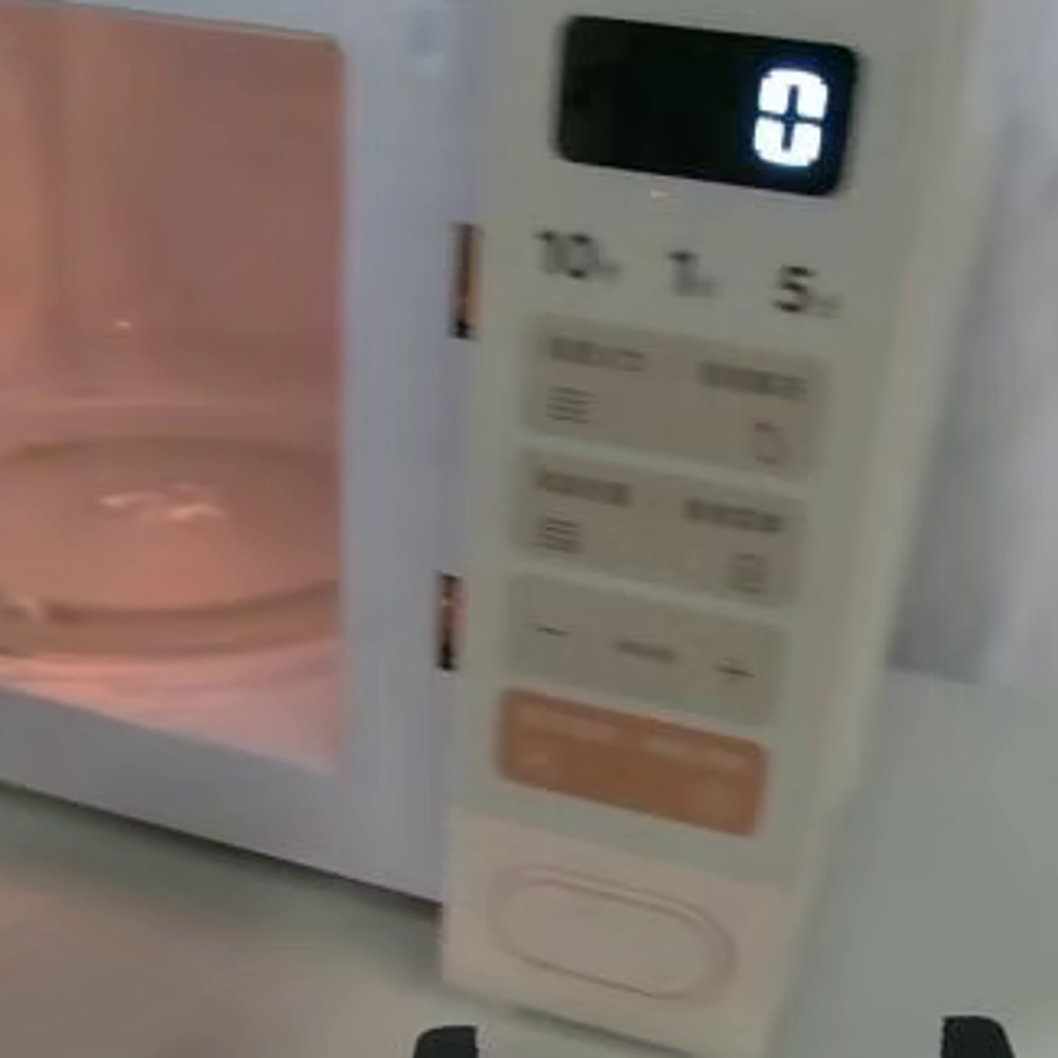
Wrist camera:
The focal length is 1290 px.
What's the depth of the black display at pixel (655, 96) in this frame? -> 21.9 centimetres
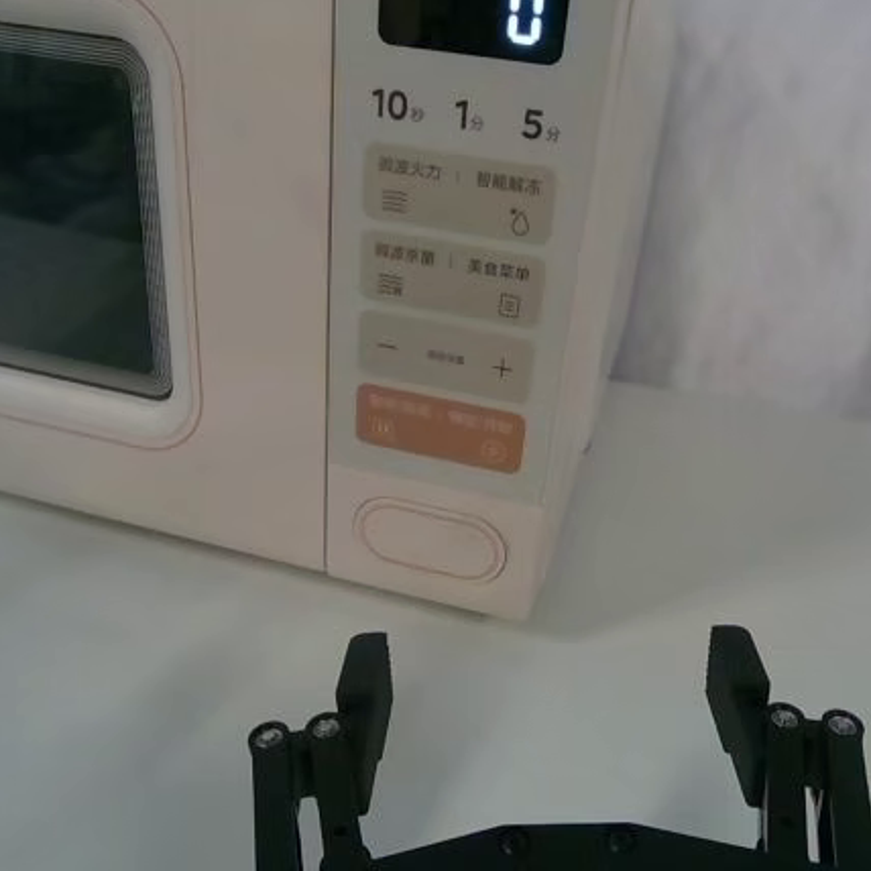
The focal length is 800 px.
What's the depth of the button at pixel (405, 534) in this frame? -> 29.3 centimetres
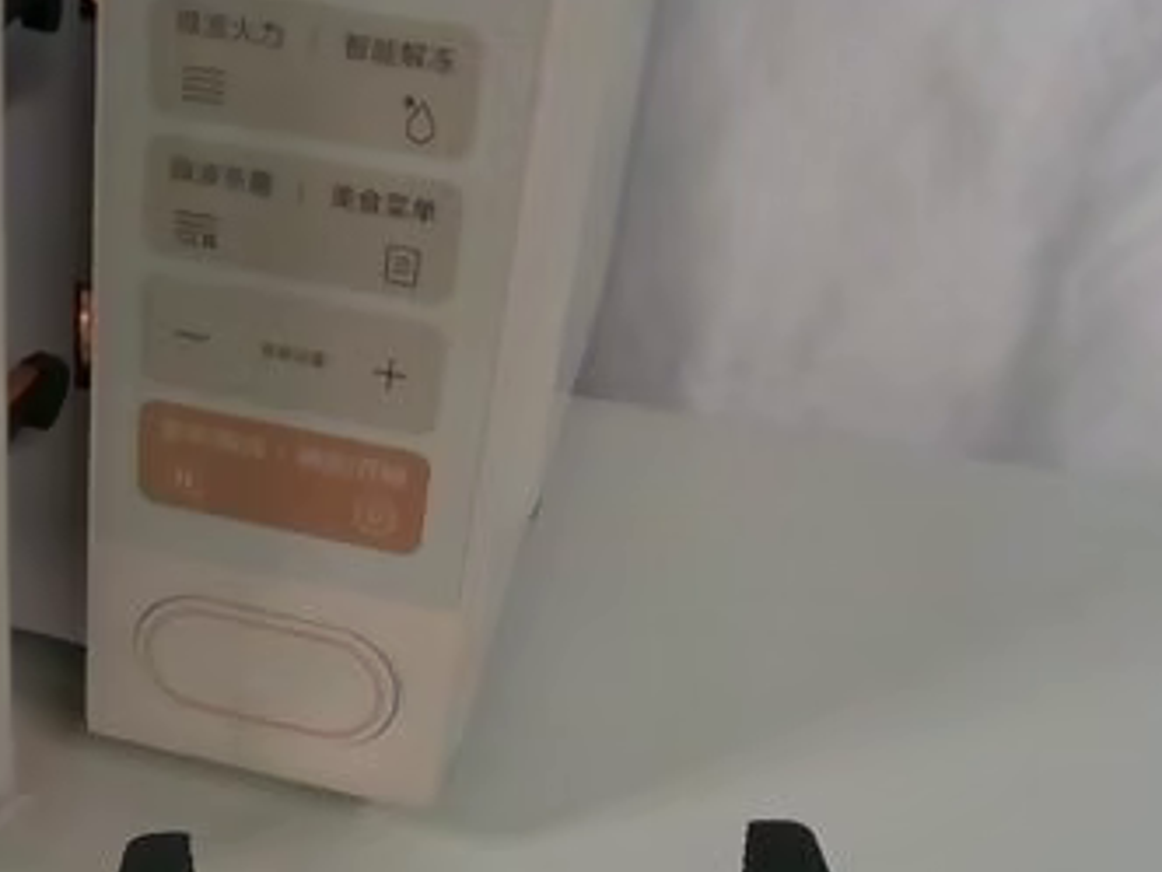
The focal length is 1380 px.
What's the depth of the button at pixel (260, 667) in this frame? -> 29.1 centimetres
